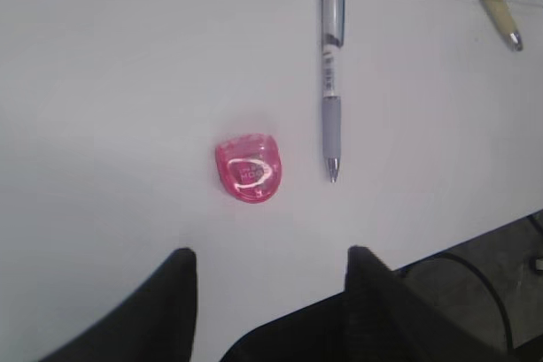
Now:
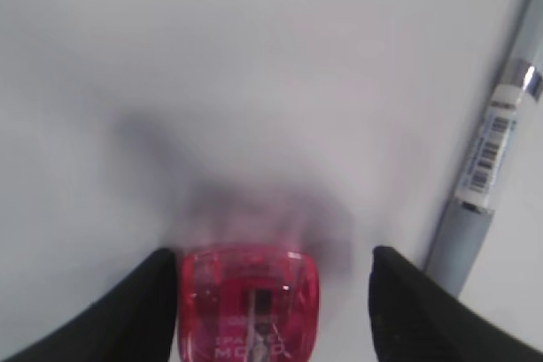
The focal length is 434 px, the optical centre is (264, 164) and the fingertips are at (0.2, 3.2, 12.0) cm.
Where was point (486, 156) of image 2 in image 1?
[328, 74]
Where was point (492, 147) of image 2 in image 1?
[328, 70]
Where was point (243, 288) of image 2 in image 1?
[244, 148]
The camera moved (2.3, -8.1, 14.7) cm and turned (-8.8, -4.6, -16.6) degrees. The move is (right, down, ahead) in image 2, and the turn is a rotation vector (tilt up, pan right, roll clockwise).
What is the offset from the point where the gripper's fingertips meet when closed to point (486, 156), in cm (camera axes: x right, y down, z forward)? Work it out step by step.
Match in image 1: (328, 74)
Lens distortion: small
Corrected for the turn = (328, 74) rotated by (8.8, 4.6, 16.6) degrees = (402, 29)
Disparity in y = 29 - 156 = -127 px
Pixels from centre = 29 - 164 = -135 px
Depth = (focal length * move down - pixels from centre * move ahead) / disparity = (434 * (-8.1) - (-135) * 14.7) / (-127) = (-3515.4 - (-1984.5)) / (-127) = -1530.9 / (-127) = 12.1 cm
Right of the camera = (x - centre x) * depth / focal length = (486 - 264) * 12.1 / 434 = 6.2 cm
Down from the camera = (y - centre y) * depth / focal length = (156 - 164) * 12.1 / 434 = -0.2 cm
Offset = (right, down, depth) - fingertips = (6.2, -0.2, 12.1) - (0.2, 3.2, 12.0) = (6.0, -3.4, 0.1) cm
Is that point where the fingertips would close? no
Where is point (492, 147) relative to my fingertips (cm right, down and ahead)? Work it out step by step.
Match in image 1: (328, 70)
Lens distortion: small
Corrected for the turn = (328, 70) rotated by (8.8, 4.6, 16.6) degrees = (403, 25)
Disparity in y = 25 - 147 = -122 px
Pixels from centre = 25 - 164 = -139 px
Depth = (focal length * move down - pixels from centre * move ahead) / disparity = (434 * (-8.1) - (-139) * 14.7) / (-122) = (-3515.4 - (-2043.3)) / (-122) = -1472.1 / (-122) = 12.1 cm
Right of the camera = (x - centre x) * depth / focal length = (492 - 264) * 12.1 / 434 = 6.4 cm
Down from the camera = (y - centre y) * depth / focal length = (147 - 164) * 12.1 / 434 = -0.5 cm
Offset = (right, down, depth) - fingertips = (6.4, -0.5, 12.1) - (0.2, 3.2, 12.0) = (6.2, -3.7, 0.1) cm
Is that point where the fingertips would close? no
